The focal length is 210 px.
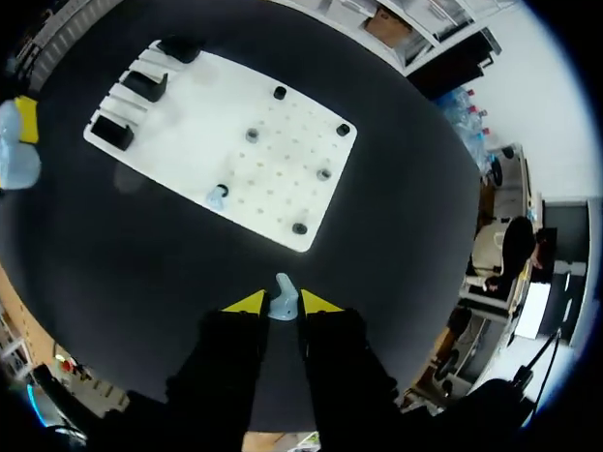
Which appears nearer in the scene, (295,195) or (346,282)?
(295,195)

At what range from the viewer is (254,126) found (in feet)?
0.593

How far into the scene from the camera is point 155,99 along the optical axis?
0.441 feet

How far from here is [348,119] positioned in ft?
0.723

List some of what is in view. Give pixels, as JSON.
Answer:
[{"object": "small pale-blue earbud", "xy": [282, 294]}]

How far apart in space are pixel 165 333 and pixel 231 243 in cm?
13.4

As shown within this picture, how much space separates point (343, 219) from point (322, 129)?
0.332ft

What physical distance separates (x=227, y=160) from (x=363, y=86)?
0.212 meters

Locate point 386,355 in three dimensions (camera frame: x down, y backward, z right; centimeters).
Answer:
(21.3, -26.5, 14.2)

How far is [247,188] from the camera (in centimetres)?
18.3

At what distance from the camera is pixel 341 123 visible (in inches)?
8.29

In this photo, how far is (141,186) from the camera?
153 millimetres

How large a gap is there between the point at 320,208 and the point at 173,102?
193 mm

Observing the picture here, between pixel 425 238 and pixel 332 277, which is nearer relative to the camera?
pixel 332 277

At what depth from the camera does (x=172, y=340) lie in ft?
0.550

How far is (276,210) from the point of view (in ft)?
0.631

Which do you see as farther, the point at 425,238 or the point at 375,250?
the point at 425,238

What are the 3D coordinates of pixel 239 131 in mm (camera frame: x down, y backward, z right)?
(-92, -177, -59)
